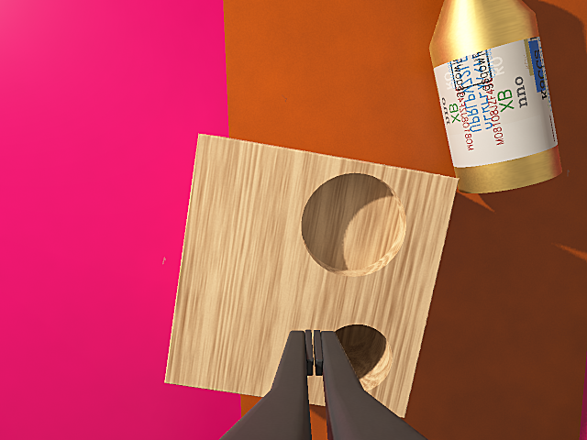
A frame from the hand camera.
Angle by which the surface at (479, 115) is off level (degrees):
41 deg
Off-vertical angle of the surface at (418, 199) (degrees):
90 deg
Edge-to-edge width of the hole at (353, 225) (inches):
2.0 inches
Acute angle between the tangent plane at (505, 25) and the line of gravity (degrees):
89 deg
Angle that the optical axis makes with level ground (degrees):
81 deg
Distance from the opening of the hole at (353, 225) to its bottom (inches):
0.5 inches
